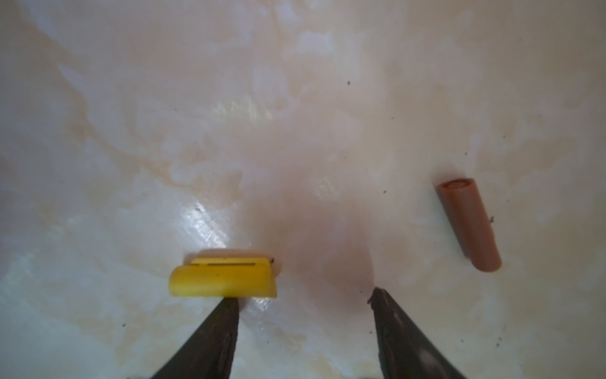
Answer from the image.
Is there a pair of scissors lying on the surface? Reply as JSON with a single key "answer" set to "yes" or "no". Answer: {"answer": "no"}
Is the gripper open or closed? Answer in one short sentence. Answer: The gripper is open.
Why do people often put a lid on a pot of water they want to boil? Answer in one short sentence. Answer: The lid keeps heat in, so the water boils sooner.
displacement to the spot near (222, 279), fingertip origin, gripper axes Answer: 3.4 cm to the left; 1.4 cm up; 0.0 cm forward
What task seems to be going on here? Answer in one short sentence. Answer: The gripper seems to be about to pick up a small object from the surface.
